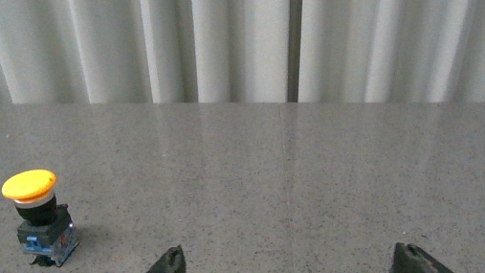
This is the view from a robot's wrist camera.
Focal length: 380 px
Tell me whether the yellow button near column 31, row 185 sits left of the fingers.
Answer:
yes
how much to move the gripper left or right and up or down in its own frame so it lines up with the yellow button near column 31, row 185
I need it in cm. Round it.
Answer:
Go 17 cm left and 9 cm down.
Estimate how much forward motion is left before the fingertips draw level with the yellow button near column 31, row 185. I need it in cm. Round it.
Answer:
17 cm or so.
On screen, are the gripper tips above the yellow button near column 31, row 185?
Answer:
No.
